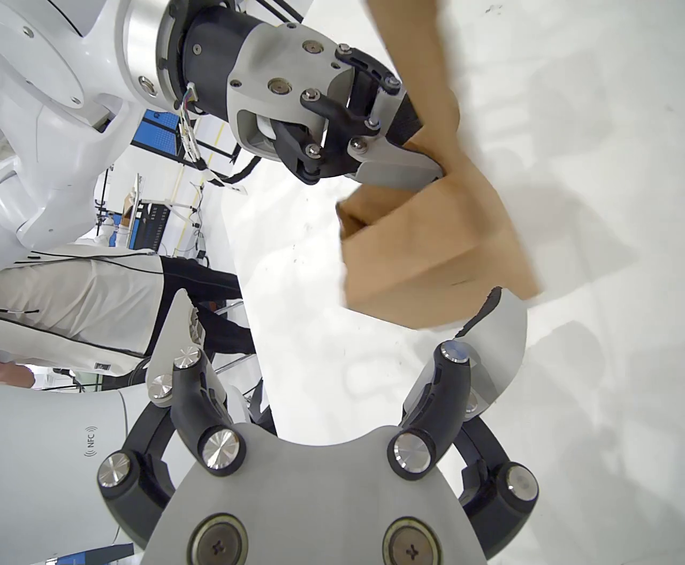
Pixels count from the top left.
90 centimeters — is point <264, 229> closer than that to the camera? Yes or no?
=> Yes.
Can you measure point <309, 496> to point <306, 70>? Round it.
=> 17 centimeters.
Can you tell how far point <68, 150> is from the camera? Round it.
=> 17 centimeters.
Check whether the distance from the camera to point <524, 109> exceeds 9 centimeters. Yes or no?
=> Yes.
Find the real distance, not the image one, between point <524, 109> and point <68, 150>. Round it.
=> 32 centimeters.
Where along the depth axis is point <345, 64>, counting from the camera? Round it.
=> 14 centimeters.
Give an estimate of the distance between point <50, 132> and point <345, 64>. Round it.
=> 20 centimeters.
